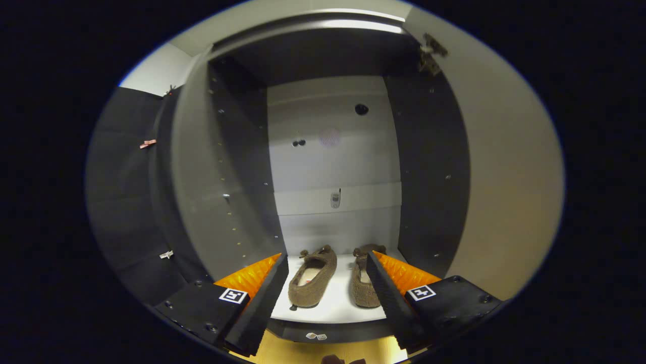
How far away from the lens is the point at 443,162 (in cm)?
21.9

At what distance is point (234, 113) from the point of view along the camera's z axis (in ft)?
0.852

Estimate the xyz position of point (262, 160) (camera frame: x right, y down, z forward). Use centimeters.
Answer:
(-16.0, -8.2, 38.6)

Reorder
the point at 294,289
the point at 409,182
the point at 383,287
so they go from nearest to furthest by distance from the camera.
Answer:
the point at 383,287
the point at 294,289
the point at 409,182

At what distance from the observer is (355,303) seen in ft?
0.835

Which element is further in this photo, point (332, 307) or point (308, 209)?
point (308, 209)

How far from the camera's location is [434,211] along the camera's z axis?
26.0cm

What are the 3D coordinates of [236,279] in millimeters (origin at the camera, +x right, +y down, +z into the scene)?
(-64, 74, 87)

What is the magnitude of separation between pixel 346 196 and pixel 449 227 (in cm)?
27.8

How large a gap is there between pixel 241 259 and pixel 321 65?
51.9 centimetres

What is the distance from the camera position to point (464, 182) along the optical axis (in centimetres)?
17.2

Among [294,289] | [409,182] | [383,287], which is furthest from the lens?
[409,182]

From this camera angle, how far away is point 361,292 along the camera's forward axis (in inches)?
9.54

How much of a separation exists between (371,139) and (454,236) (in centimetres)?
33.2

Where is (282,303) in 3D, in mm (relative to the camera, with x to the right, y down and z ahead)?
(-93, 274, 255)

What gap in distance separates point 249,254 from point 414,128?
44.4 cm

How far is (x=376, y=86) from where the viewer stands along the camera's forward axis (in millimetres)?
382

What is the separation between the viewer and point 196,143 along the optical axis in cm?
16.7

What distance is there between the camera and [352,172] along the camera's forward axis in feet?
1.402

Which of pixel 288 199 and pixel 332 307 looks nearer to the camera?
pixel 332 307

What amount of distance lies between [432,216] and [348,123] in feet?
1.077

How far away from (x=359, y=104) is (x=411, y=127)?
171 mm

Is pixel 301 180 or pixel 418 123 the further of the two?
pixel 301 180
